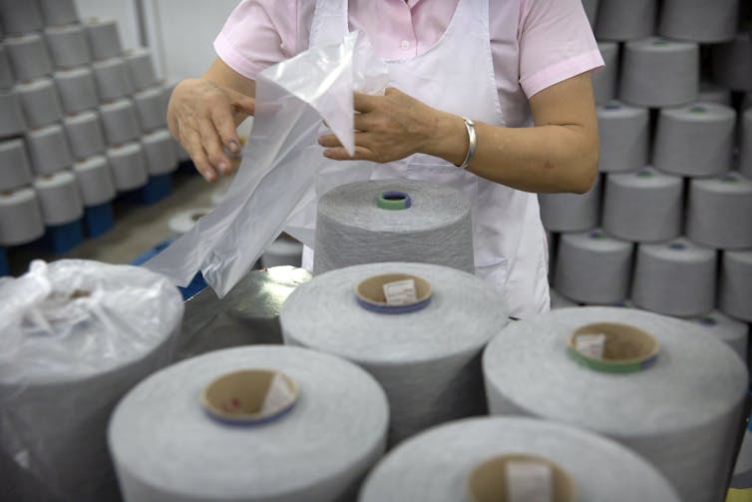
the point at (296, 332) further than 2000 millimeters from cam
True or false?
False
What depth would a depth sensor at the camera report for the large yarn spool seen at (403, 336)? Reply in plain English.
Relative to the camera, the large yarn spool seen at (403, 336) sits at a depth of 1028 millimeters.
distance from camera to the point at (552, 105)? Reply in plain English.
The range from the camera to the point at (552, 105) is 1306 millimeters.
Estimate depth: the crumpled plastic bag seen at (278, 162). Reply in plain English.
In camera coordinates, the crumpled plastic bag seen at (278, 162) has a depth of 1285 millimeters.
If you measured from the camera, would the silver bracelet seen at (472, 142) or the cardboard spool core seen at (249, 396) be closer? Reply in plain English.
Looking at the silver bracelet seen at (472, 142) and the cardboard spool core seen at (249, 396), the camera sits closer to the cardboard spool core.
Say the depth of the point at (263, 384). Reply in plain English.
The photo places the point at (263, 384) at a depth of 975 millimeters.
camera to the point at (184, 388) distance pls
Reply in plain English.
The depth of the point at (184, 388) is 969 millimeters.
